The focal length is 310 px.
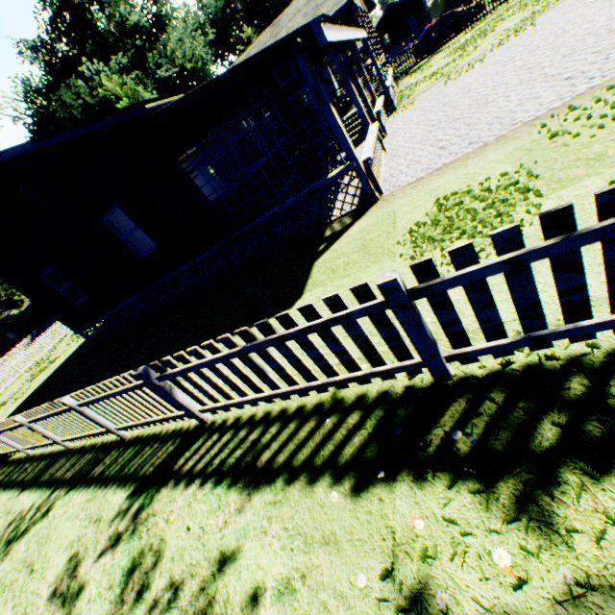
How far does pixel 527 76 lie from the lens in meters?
7.77

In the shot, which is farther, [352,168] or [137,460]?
[352,168]

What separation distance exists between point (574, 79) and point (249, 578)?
31.6 ft

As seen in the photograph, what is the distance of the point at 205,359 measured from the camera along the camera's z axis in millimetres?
3678

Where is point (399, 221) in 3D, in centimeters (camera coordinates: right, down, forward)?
(178, -167, 596)

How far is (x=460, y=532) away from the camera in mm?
2033

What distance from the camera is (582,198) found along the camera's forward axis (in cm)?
364

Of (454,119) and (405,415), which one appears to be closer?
(405,415)

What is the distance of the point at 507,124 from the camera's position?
20.8 ft

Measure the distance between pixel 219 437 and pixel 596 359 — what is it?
418 centimetres

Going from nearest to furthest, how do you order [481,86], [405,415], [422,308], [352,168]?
[405,415] → [422,308] → [352,168] → [481,86]

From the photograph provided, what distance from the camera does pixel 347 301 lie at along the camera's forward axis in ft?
16.2

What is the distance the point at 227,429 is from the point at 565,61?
34.4 feet

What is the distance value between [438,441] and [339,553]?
1173 millimetres

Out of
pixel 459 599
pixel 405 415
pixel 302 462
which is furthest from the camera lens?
pixel 302 462

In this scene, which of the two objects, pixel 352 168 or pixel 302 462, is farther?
pixel 352 168

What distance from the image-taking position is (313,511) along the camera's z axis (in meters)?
2.75

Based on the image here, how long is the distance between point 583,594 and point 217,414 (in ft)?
13.8

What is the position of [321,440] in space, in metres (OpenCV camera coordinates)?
(0.15, 1.41, 3.26)

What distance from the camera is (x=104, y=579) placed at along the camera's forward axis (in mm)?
3584

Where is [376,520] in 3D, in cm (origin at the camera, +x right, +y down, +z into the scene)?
(54, 167, 241)

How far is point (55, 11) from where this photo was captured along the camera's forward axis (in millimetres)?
35062

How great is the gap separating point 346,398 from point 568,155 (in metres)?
4.70
